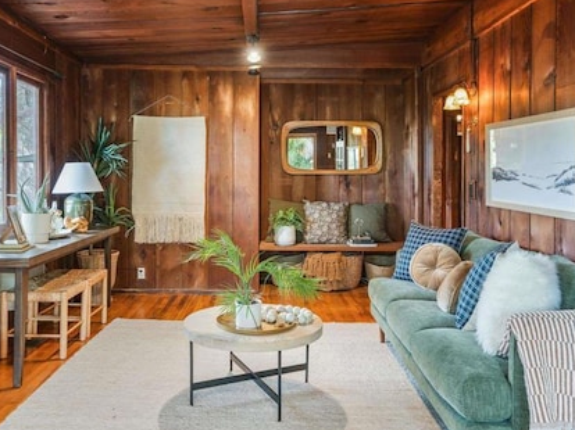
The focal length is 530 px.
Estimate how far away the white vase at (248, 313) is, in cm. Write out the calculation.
Opposite edges: (250, 301), (250, 330)
Real size ≈ 14.8 cm
Size in the image = 330 − 301 = 29 px
Distance = focal length × real size / size in the image = 530 × 14.8 / 29 = 270.5 cm
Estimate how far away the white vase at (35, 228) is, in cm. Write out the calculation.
Opposite edges: (35, 212), (35, 244)
Real size ≈ 22.7 cm
Size in the image = 244 − 212 = 32 px
Distance = focal length × real size / size in the image = 530 × 22.7 / 32 = 376.0 cm
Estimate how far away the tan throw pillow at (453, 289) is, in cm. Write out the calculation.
Opposite edges: (462, 260), (442, 311)
Real size ≈ 32.2 cm
Size in the image = √((462 − 442)² + (311 − 260)²) = 55 px
Distance = focal length × real size / size in the image = 530 × 32.2 / 55 = 310.3 cm
